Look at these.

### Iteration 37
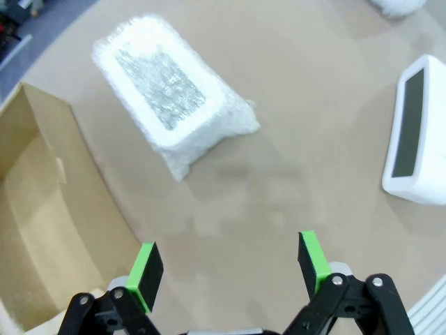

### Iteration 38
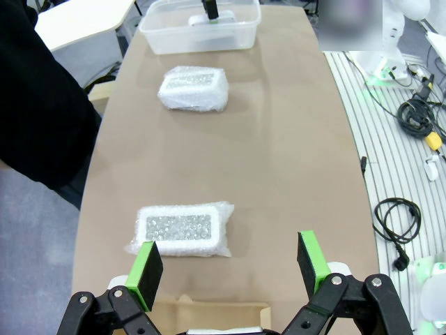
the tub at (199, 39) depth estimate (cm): 61.0
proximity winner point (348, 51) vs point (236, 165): point (236, 165)
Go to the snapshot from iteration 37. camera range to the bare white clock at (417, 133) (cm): 16.9
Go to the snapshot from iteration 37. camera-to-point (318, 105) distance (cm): 23.9
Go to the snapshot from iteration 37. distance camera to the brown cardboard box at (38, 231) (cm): 27.3
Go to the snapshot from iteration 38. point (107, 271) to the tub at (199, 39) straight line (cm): 59.4
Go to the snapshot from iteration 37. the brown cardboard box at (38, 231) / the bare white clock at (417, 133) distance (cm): 44.6
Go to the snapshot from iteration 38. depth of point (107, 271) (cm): 42.6
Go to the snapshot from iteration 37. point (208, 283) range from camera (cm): 24.0
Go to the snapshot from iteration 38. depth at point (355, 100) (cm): 73.0
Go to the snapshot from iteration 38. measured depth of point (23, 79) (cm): 39.3
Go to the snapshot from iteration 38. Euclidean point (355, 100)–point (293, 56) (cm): 26.5
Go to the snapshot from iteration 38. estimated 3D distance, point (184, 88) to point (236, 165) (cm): 19.7
